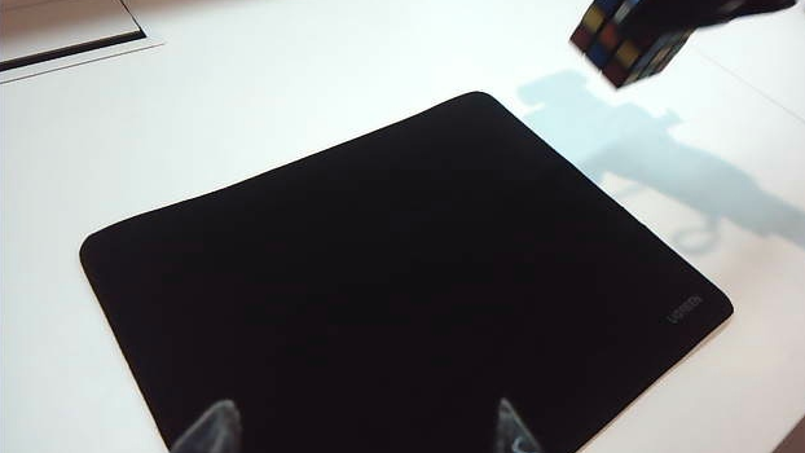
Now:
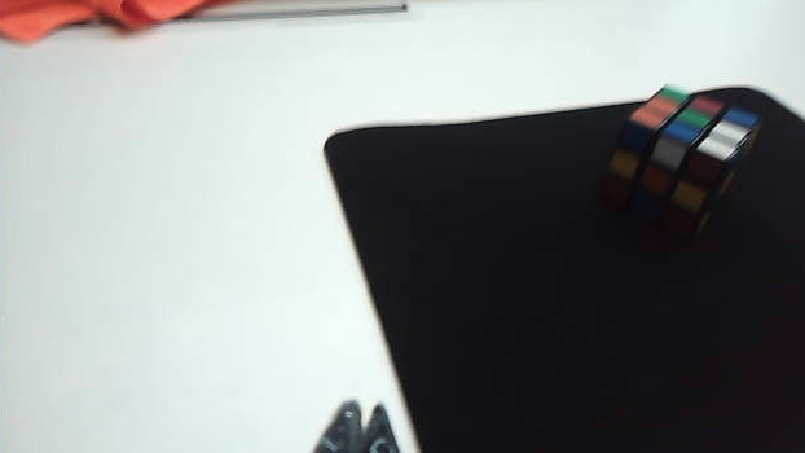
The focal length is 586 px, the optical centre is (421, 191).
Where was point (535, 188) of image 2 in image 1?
[300, 256]
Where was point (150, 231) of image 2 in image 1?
out of view
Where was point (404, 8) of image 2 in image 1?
[140, 33]
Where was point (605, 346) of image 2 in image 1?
[368, 413]
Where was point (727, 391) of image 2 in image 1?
[460, 425]
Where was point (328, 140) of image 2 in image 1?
[82, 245]
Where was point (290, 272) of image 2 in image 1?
[71, 424]
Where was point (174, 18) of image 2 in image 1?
out of view
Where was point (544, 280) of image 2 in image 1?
[314, 360]
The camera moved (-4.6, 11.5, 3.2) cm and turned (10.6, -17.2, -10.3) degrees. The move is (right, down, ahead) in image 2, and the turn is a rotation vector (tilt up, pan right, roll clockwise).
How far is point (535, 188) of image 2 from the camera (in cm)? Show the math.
In image 1: (300, 256)
Lens distortion: small
With the camera's turn undone = (300, 256) rotated by (-10.6, 17.2, 10.3) degrees = (456, 360)
Parallax in y = 360 − 188 = 172 px
Pixels from centre = 360 − 191 = 169 px
Depth = (focal length × move down − pixels from centre × move ahead) / parallax = (586 × 11.5 − 169 × 3.2) / 172 = (6739 − 540.8) / 172 = 6198.2 / 172 = 36.0 cm
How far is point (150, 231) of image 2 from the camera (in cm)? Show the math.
In image 1: out of view, so can't triangulate
Estimated depth ≈ 31.6 cm
